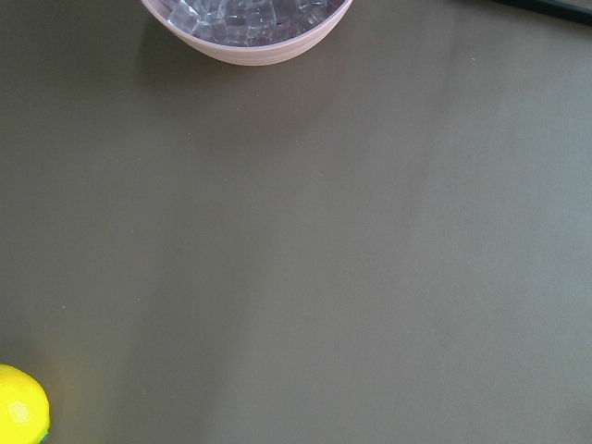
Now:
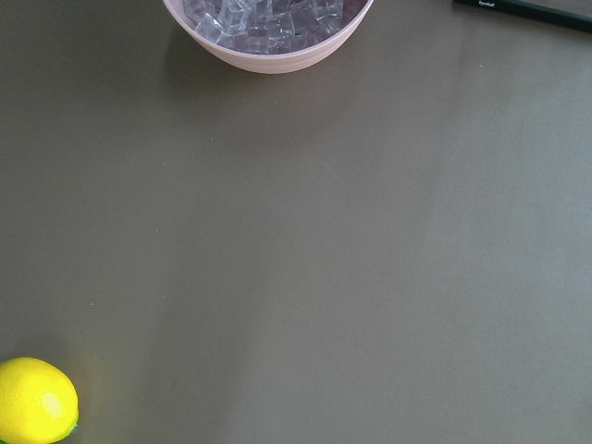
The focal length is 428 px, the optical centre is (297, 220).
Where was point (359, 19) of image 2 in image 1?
[343, 9]
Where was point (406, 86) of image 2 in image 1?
[394, 80]
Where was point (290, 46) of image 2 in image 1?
[271, 37]
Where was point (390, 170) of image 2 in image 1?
[376, 169]
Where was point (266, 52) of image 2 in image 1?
[246, 43]
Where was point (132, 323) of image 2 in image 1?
[106, 327]
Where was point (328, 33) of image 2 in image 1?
[311, 24]
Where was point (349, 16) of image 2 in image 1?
[334, 4]
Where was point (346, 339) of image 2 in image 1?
[328, 344]
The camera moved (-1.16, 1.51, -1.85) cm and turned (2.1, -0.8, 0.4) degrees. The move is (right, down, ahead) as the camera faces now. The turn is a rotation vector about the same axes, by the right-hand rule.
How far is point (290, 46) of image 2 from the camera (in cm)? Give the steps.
Same point in image 1: (271, 37)
Lens distortion: small
Without the rotation = (271, 37) rotated by (-2.1, 0.8, -0.4) degrees = (276, 56)
Shift in x = 276 - 290 = -14 px
Pixels from centre = 276 - 297 = -21 px
Depth = (focal length × move right - pixels from centre × move ahead) / shift = (428 × (-1.16) - (-21) × (-1.85)) / (-14) = (-496.48 - 38.85) / (-14) = -535.33 / (-14) = 38.2 cm
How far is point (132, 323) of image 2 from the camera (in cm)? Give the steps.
Same point in image 1: (106, 327)
Lens distortion: small
Without the rotation = (106, 327) rotated by (-2.1, 0.8, -0.4) degrees = (112, 344)
Shift in y = 344 - 323 = 21 px
Pixels from centre = 344 - 220 = 124 px
Depth = (focal length × move down - pixels from centre × move ahead) / shift = (428 × 1.51 - 124 × (-1.85)) / 21 = (646.28 - (-229.4)) / 21 = 875.68 / 21 = 41.7 cm
